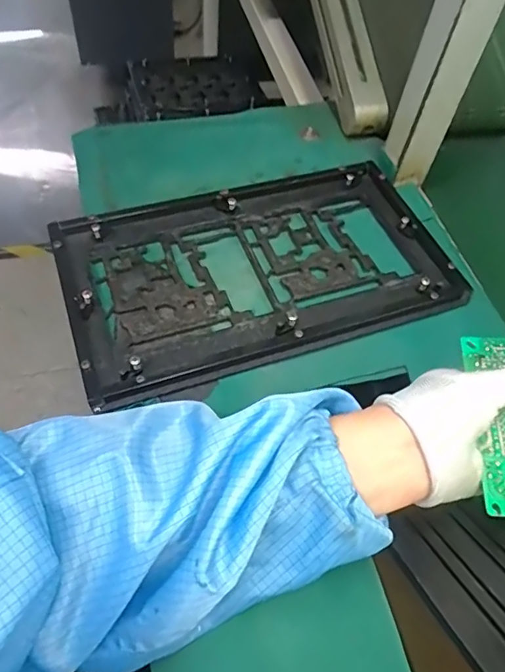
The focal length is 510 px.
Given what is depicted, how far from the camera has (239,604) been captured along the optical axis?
0.293m

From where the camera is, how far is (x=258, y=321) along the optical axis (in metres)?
0.430

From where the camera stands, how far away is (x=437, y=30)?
17.04 inches

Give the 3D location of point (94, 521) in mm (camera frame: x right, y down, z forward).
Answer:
(-86, 101, 275)

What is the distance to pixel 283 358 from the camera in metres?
0.409

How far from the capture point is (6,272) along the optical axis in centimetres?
137.2

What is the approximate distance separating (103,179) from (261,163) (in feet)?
0.563

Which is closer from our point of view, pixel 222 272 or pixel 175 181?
pixel 222 272

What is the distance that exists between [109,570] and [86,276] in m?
0.257

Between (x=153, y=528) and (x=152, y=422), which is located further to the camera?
(x=152, y=422)

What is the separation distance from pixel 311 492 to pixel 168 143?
0.410 metres

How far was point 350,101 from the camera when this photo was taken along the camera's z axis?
1.899 ft

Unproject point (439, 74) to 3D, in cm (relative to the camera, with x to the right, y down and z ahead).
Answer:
(16.6, -23.3, 45.0)

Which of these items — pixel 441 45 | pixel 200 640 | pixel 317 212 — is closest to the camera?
pixel 200 640

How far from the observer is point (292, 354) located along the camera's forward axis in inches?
16.17

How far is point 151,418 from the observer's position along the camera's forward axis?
313 millimetres

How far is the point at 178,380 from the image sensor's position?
383 millimetres

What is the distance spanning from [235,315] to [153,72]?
93.9 cm

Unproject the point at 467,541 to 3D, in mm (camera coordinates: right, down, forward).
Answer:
(123, 118, 290)

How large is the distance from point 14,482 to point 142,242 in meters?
0.267

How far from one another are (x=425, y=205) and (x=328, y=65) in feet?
0.839

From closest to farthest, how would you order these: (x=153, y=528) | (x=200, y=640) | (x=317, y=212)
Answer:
(x=153, y=528), (x=200, y=640), (x=317, y=212)

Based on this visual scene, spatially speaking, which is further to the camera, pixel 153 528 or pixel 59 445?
pixel 59 445
